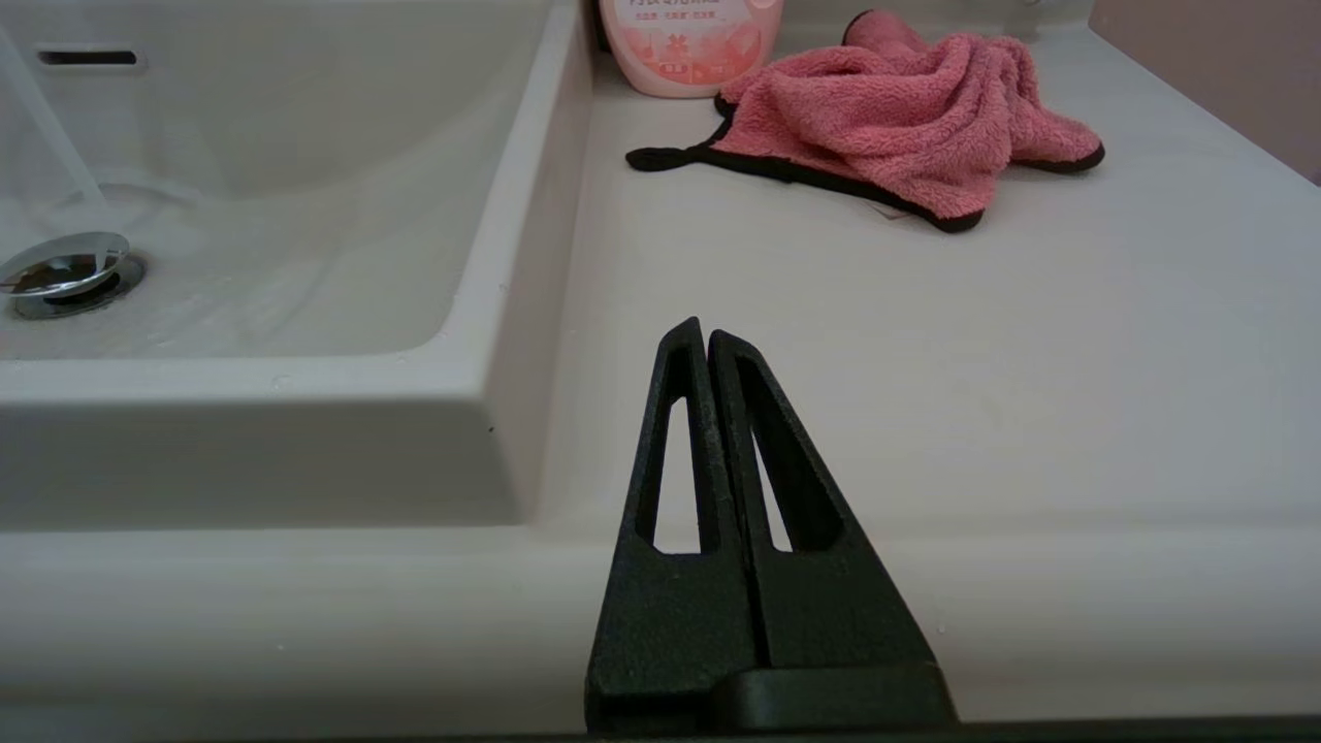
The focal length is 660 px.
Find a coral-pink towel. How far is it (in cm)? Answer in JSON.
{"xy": [892, 120], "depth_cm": 29.9}
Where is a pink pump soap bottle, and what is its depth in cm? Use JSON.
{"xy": [685, 42], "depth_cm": 38.2}
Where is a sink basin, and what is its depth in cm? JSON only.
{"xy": [327, 142], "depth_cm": 41.3}
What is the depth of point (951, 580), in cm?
17.8
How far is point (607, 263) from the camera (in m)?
0.288
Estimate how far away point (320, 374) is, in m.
0.160
